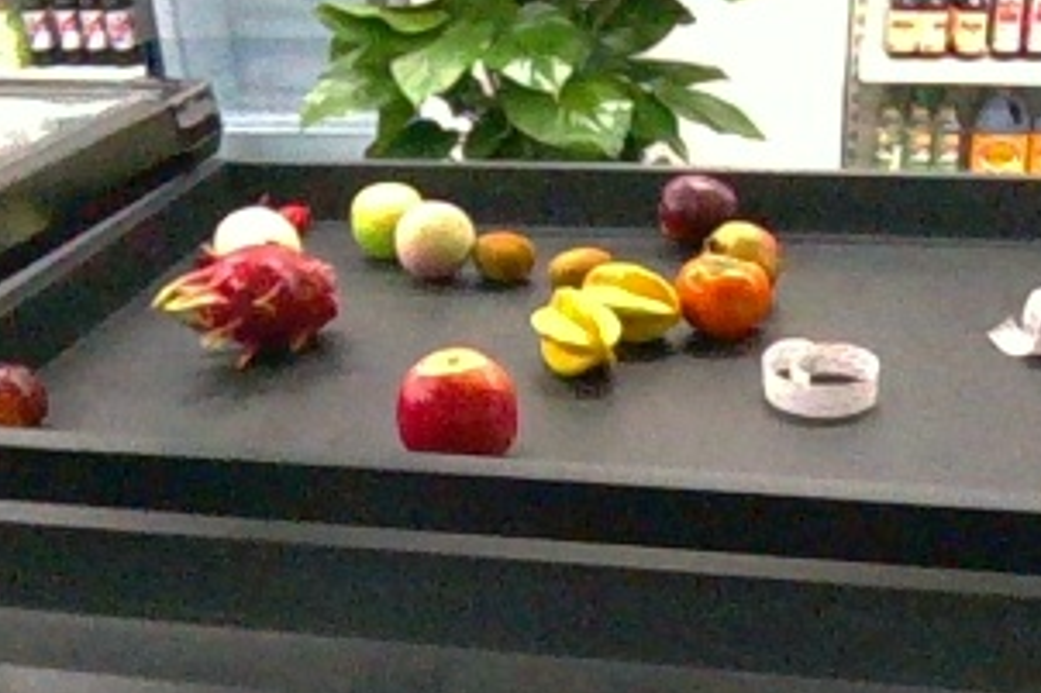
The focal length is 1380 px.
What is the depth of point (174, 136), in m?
1.515
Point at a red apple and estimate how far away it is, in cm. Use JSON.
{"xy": [456, 398], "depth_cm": 103.9}
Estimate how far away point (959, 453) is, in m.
1.091
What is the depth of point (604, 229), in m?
1.578
